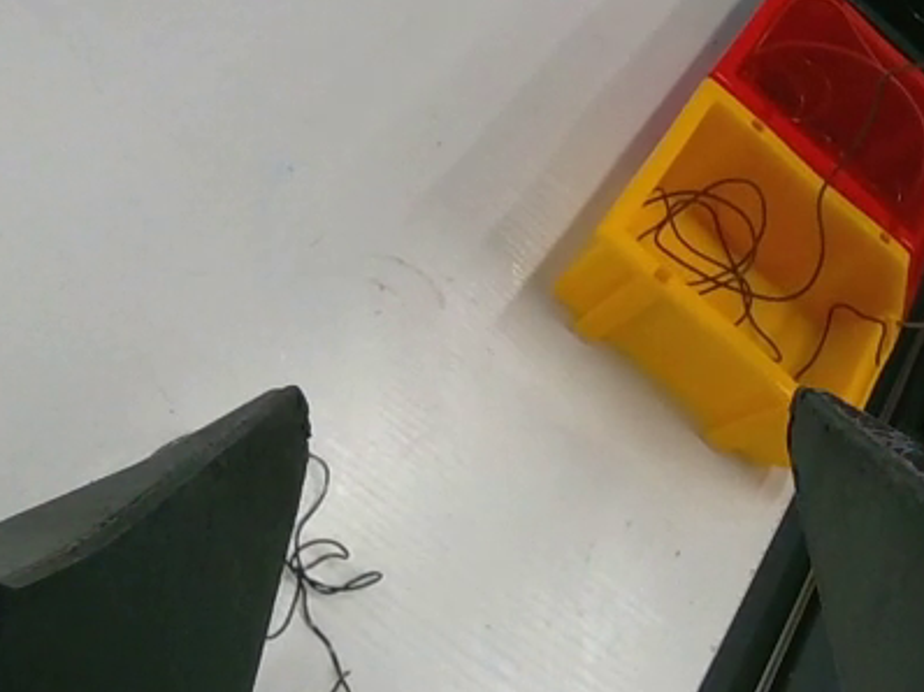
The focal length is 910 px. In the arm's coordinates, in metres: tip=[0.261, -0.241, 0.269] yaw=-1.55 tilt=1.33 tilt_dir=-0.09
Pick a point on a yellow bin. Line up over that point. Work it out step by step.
Yellow bin: at (639, 291)
Spot straight below the gripper: (285, 586)
Error right in the picture ≈ 0.130 m
Error up in the picture ≈ 0.127 m
Picture right, in the arm's axes = (cos(yaw), sin(yaw)) = (cos(-1.55), sin(-1.55)) = (0.021, -1.000)
Picture up, in the arm's axes = (-sin(yaw), cos(yaw)) = (1.000, 0.021)
Move = error right × picture right + error up × picture up = 0.130 × (0.021, -1.000) + 0.127 × (1.000, 0.021) = (0.130, -0.127) m
Goal = tip + move = (0.261, -0.241) + (0.130, -0.127) = (0.391, -0.368) m
Distance to move = √(0.130² + (-0.127)²) = 0.182 m
Already lined up (within 0.02 m)? 0.182 ≥ 0.02, so no
